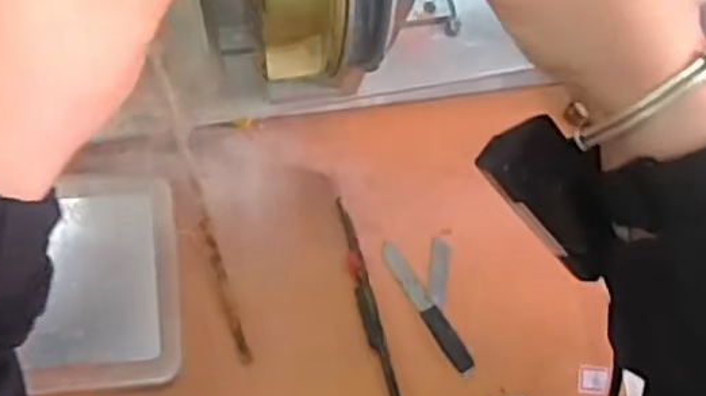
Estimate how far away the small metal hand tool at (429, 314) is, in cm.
41.2
